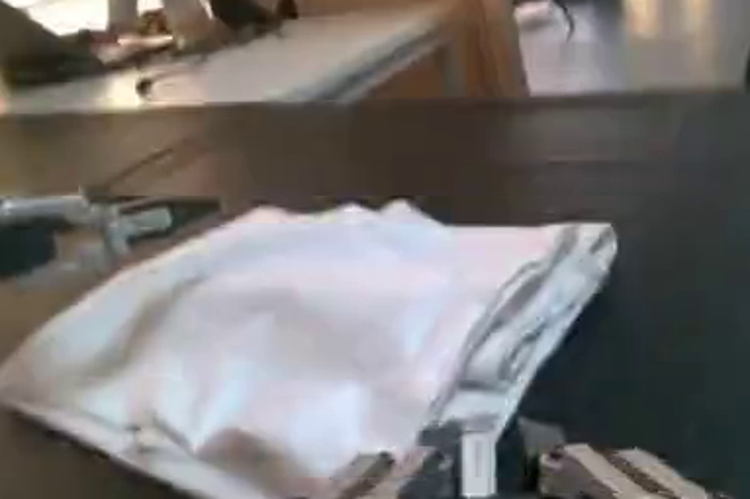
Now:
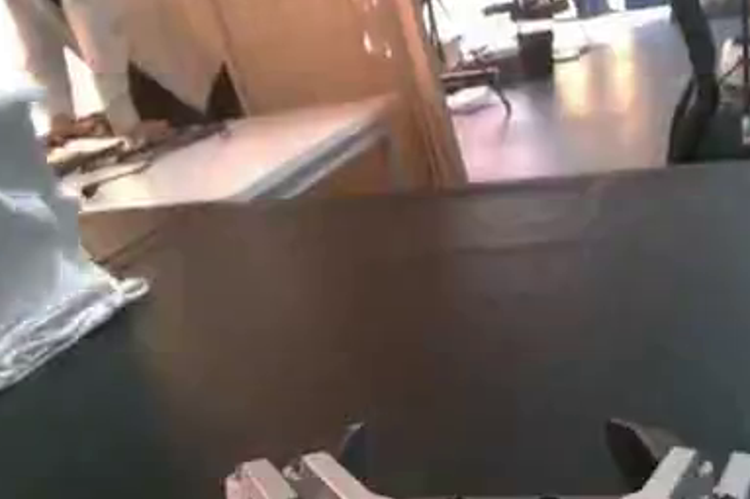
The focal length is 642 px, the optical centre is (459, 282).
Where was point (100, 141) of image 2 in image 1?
[155, 38]
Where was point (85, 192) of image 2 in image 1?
[141, 87]
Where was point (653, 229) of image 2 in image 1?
[743, 151]
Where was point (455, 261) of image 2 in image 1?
[522, 174]
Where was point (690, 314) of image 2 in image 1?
out of view
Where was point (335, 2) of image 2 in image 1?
out of view
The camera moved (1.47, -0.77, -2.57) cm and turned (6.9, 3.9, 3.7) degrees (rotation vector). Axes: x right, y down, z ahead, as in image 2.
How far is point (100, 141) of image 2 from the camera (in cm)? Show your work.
Same point in image 1: (155, 38)
Lens distortion: small
With the camera's turn undone = (155, 38) rotated by (-6.9, -3.9, -3.7) degrees = (99, 137)
Parallax in y = 137 − 141 = -4 px, too small to triangulate
Depth by eye ≈ 163.8 cm
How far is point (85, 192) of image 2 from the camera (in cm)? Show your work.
Same point in image 1: (141, 87)
Lens distortion: small
With the camera's turn undone = (141, 87) rotated by (-6.9, -3.9, -3.7) degrees = (85, 185)
Parallax in y = 185 − 192 = -7 px, too small to triangulate
Depth by eye ≈ 113.0 cm
